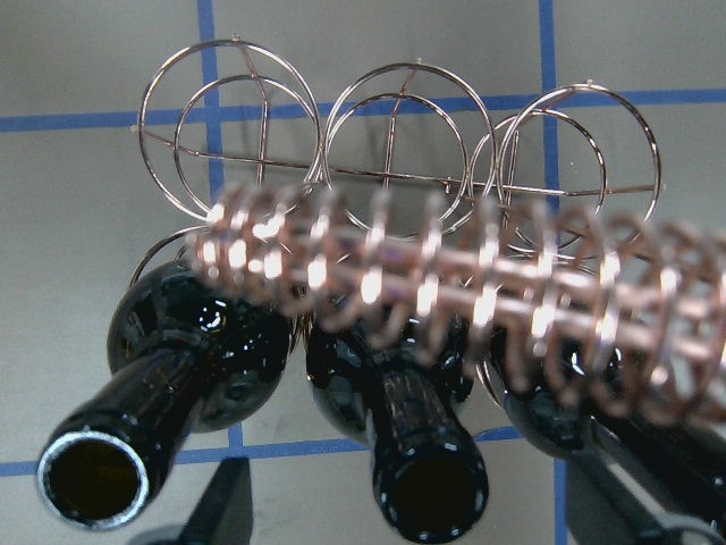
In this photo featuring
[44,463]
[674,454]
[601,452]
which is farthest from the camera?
[601,452]

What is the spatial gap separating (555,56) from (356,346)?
0.282m

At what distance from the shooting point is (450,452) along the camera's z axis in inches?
4.78

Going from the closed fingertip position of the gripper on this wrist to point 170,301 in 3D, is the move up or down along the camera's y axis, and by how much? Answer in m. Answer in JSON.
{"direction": "up", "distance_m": 0.048}

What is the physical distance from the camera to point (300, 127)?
0.362m

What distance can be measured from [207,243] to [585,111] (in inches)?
14.81

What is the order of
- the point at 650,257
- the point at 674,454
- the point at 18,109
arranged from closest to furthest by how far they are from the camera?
the point at 650,257, the point at 674,454, the point at 18,109

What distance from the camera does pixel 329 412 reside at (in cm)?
21.6

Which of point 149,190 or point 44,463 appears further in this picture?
point 149,190

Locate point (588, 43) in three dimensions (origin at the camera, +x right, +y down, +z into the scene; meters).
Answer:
(0.154, -0.159, 0.369)

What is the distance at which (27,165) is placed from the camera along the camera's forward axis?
35.2 cm

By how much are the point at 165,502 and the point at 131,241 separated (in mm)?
188

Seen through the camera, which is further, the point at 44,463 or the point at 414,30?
the point at 414,30

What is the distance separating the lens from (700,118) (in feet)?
1.240

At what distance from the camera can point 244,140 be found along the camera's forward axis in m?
0.360

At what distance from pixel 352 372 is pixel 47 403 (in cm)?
28.1

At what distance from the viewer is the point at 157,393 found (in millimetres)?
135

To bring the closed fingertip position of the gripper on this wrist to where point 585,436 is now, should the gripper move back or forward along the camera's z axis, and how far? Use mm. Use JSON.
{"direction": "forward", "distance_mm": 43}

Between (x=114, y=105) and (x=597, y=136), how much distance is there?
1.105ft

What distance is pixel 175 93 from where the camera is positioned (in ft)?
1.165

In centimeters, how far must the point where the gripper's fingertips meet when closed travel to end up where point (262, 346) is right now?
7.2

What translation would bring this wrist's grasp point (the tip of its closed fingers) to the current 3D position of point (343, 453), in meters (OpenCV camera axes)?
(-0.030, 0.074, 0.220)

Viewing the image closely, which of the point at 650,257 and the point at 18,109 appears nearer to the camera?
the point at 650,257

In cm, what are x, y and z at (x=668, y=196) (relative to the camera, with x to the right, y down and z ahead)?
(21.8, -5.3, 38.1)

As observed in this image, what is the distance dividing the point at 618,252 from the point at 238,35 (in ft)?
1.172

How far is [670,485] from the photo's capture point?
14.5 centimetres

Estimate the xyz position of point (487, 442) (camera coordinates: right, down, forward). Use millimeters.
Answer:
(86, 127, 386)
